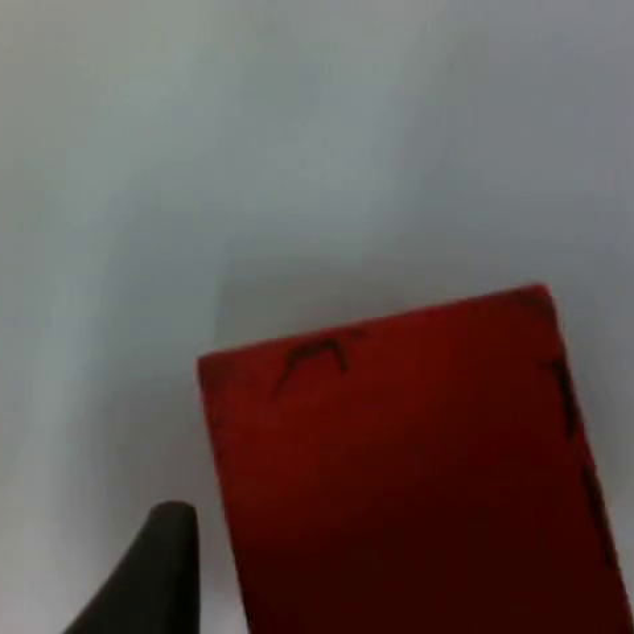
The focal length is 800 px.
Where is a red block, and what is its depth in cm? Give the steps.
Position in the image: (407, 477)
Endpoints: (230, 533), (592, 457)
Size in pixels = √((592 - 230)² + (533 - 457)²) = 370 px
Physical size ≈ 4.7 cm
Depth = focal length × physical size / size in pixels = 800 × 4.7 / 370 = 10.2 cm
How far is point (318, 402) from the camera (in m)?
0.10
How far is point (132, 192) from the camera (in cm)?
15.9
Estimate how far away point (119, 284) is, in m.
0.16
